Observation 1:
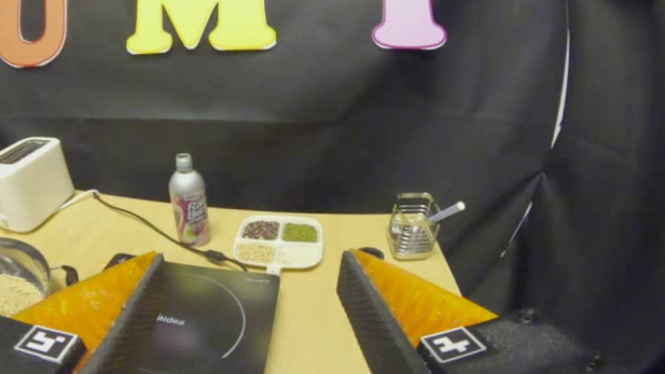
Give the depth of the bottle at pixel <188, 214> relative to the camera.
0.576 m, roughly.
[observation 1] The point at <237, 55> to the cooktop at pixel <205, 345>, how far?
Estimated: 0.617 m.
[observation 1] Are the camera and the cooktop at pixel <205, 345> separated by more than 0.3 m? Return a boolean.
true
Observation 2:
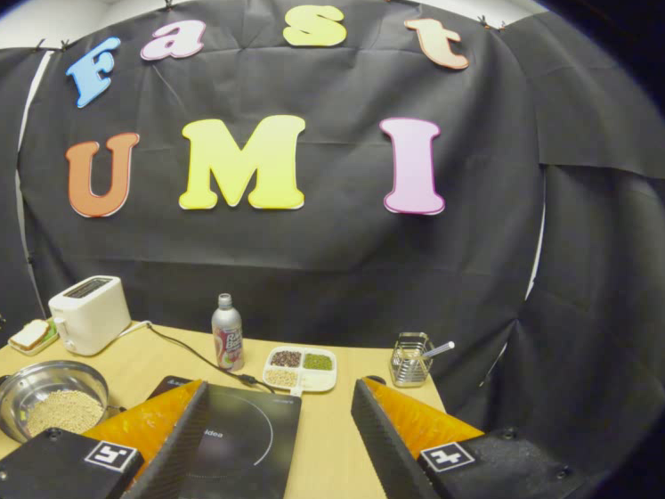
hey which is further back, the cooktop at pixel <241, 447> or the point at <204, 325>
The more distant is the point at <204, 325>.
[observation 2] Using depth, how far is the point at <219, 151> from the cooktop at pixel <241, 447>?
Looks like 0.765 m.
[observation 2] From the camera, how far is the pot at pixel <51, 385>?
Around 0.295 m.
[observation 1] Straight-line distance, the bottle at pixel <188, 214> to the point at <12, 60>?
About 0.721 m.
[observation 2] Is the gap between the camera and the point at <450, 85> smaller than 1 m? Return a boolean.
true
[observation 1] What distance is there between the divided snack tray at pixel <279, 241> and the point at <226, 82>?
I'd say 0.393 m.
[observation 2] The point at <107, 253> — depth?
I'd estimate 0.711 m.
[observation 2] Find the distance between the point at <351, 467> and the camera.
About 0.324 m from the camera.
